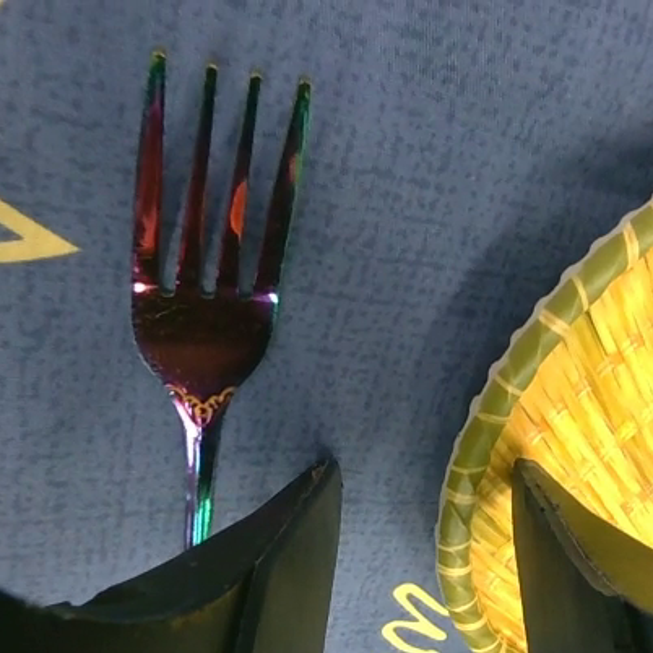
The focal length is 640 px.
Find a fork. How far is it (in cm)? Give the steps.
Location: (202, 337)
Edge pixels: (132, 293), (275, 317)
Size in pixels = √((275 − 132)² + (317 − 293)²) = 145 px
Actual size ≈ 2.6 cm
Depth = focal length × actual size / size in pixels = 640 × 2.6 / 145 = 11.5 cm
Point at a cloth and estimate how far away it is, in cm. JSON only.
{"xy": [486, 137], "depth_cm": 12.2}
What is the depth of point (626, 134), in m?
0.131
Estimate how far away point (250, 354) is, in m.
0.126
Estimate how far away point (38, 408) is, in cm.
12.0
